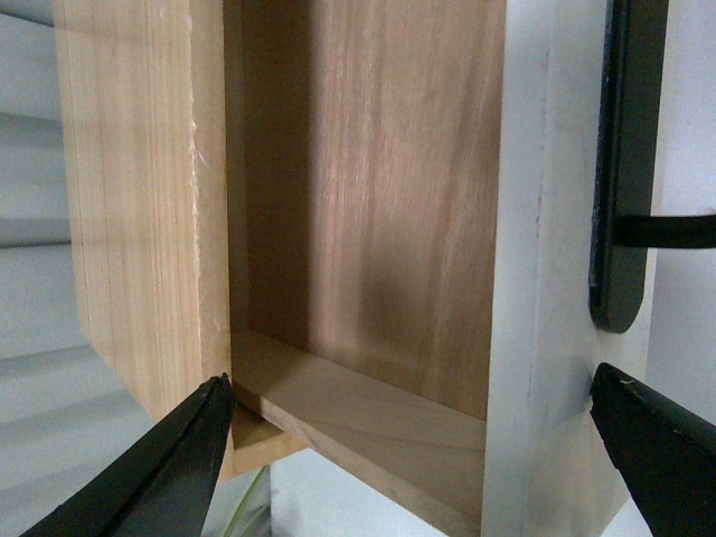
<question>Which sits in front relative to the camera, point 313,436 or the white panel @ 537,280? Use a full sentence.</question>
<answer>Of point 313,436 and the white panel @ 537,280, the shallower in depth is the white panel @ 537,280.</answer>
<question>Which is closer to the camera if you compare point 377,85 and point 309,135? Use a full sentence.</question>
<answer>Of point 377,85 and point 309,135, the camera is closer to point 377,85.</answer>
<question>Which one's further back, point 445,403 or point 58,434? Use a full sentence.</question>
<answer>In this photo, of point 445,403 and point 58,434, the more distant one is point 58,434.</answer>
